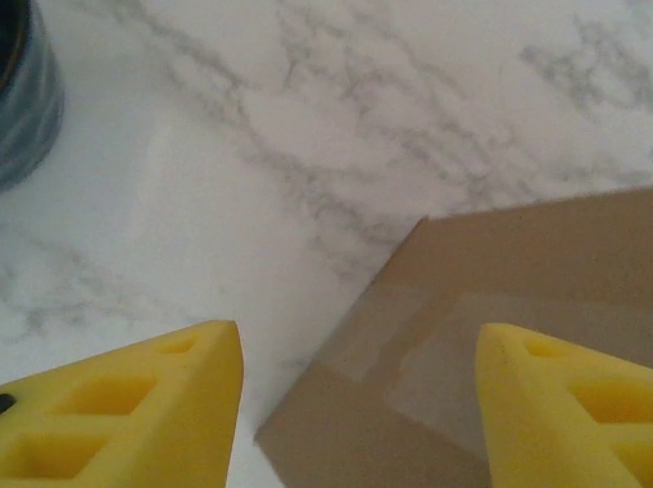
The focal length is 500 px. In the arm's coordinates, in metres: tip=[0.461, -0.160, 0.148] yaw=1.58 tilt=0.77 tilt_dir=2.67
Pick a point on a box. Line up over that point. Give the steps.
Box: pixel (635, 276)
Spot straight below the gripper: (233, 304)
Offset right in the picture ≈ 0.072 m
Offset up in the picture ≈ 0.014 m
Picture right, in the arm's axes = (cos(yaw), sin(yaw)) = (cos(1.58), sin(1.58)) = (-0.009, 1.000)
Picture up, in the arm's axes = (-sin(yaw), cos(yaw)) = (-1.000, -0.009)
Move = offset right · picture right + offset up · picture up = 0.072 · (-0.009, 1.000) + 0.014 · (-1.000, -0.009) = (-0.015, 0.072) m
New position = tip + move = (0.461, -0.160) + (-0.015, 0.072) = (0.446, -0.088) m
Distance to move = √((-0.015)² + 0.072²) = 0.074 m
Lined up already (within 0.02 m)? 0.074 ≥ 0.02, so no
